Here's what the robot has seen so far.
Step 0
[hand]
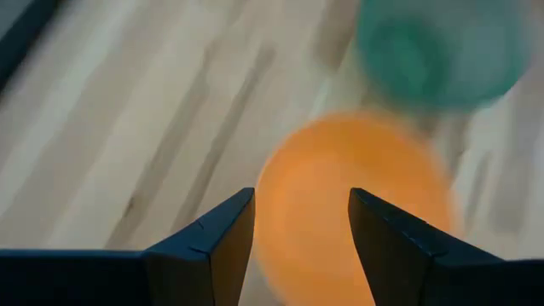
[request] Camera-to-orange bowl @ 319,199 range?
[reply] 27.0 centimeters
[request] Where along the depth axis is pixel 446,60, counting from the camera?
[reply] 32.7 centimeters
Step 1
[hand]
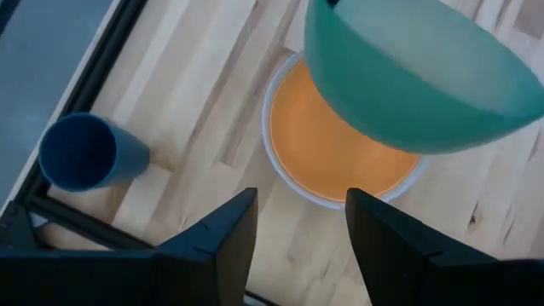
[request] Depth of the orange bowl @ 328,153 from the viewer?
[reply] 35.3 centimeters
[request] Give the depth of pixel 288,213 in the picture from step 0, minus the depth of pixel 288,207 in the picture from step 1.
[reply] -10.6 centimeters
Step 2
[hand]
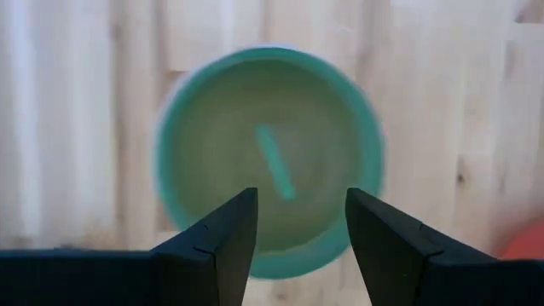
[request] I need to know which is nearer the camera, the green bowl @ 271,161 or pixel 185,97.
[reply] pixel 185,97
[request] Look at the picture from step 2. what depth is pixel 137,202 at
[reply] 31.7 centimeters
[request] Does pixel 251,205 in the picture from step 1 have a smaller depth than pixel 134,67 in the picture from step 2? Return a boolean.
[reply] true
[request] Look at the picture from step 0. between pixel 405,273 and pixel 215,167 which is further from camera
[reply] pixel 215,167
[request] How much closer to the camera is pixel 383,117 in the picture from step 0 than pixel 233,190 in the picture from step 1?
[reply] 6.6 centimeters
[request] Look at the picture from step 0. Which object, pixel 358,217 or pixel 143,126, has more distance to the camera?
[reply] pixel 143,126
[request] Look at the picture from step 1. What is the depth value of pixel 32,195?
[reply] 36.0 centimeters
